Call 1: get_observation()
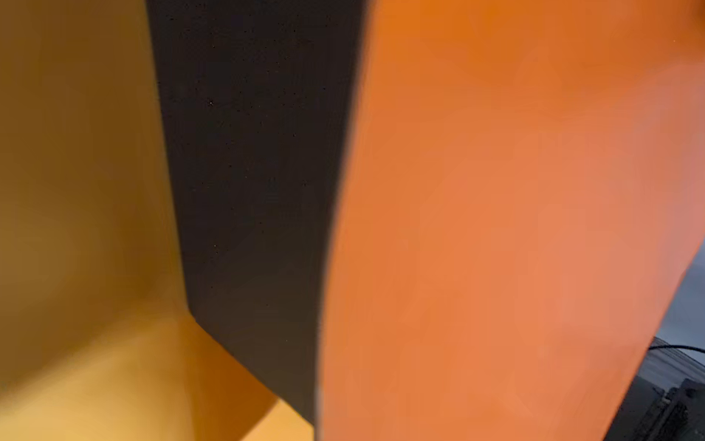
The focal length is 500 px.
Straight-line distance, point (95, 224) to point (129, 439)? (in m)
Looks like 0.059 m.
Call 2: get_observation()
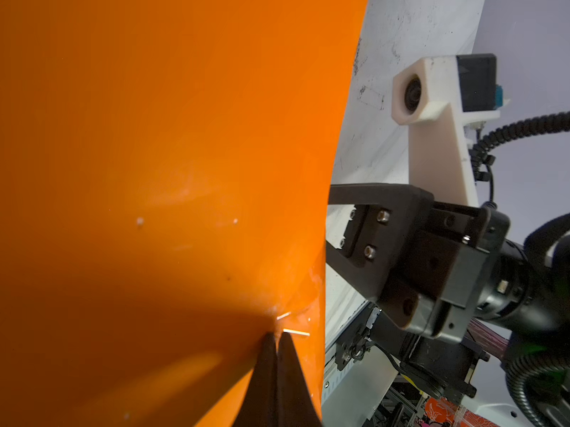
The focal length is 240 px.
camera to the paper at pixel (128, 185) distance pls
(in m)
Maybe 0.046 m.
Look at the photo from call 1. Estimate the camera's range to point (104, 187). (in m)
Roughly 0.097 m.
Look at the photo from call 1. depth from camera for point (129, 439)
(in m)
The camera is 0.121 m from point (129, 439).
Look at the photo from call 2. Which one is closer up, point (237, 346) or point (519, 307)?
Point (237, 346) is in front.
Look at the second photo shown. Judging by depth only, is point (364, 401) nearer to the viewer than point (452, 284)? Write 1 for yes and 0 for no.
0
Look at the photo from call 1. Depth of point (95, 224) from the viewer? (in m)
Depth: 0.097 m.
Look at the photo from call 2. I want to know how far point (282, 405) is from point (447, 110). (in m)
Looks like 0.156 m.
